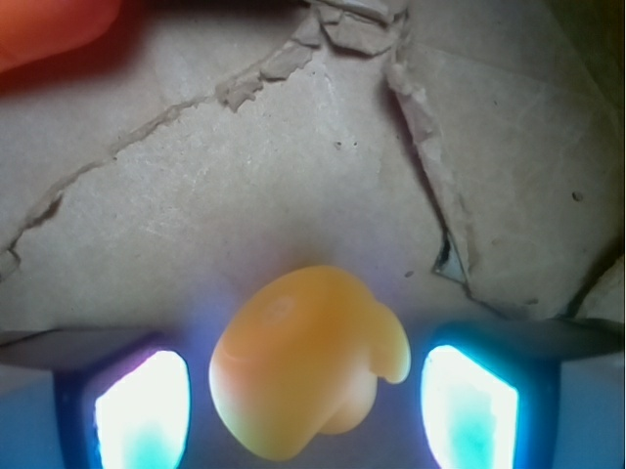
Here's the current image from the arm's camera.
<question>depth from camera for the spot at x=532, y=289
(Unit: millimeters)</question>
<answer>The spot at x=532, y=289 sits about 77 mm away.</answer>
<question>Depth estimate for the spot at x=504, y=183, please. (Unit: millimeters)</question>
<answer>The spot at x=504, y=183 sits about 75 mm away.</answer>
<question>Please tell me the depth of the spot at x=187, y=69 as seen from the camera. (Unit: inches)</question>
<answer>The camera is 2.7 in from the spot at x=187, y=69.</answer>
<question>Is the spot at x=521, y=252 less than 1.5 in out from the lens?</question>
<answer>no</answer>
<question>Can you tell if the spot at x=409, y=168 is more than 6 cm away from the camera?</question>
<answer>yes</answer>
